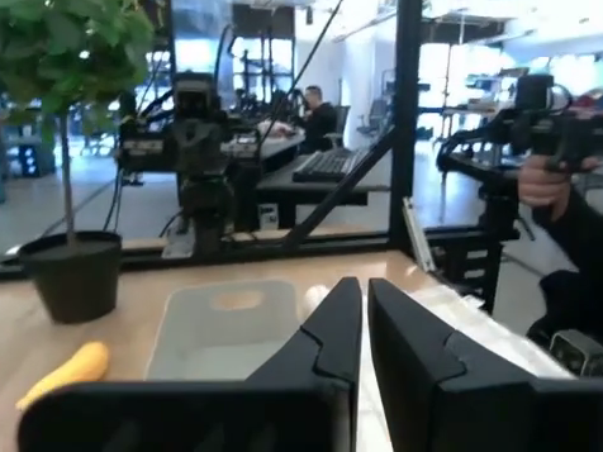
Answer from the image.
Up or down, and how much, to bring the fingers in line with the tupperware @ 224,328 in the wrist camera picture? Use a full sentence. From the hand camera's perspective, the tupperware @ 224,328 is offset from the gripper centerline by 0.214 m down.
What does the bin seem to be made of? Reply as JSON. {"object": "bin", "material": "plastic"}
What is the lateral distance, with direction, from the gripper tips to the tupperware @ 224,328? Use a full sentence. With respect to the gripper tips, the lateral displacement of the tupperware @ 224,328 is 0.131 m to the left.
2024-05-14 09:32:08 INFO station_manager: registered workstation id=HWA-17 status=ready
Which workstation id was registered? HWA-17
Robot, how far forward along the gripper's axis is the tupperware @ 224,328 from your fingertips? Use a full sentence. The forward offset of the tupperware @ 224,328 from the gripper's fingertips along the gripper's pointing direction is 0.306 m.
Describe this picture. A black gripper reaches over a wooden table with a grey bin, a yellow object and a potted plant, with robot arms and a person at a desk in the busy workspace behind.
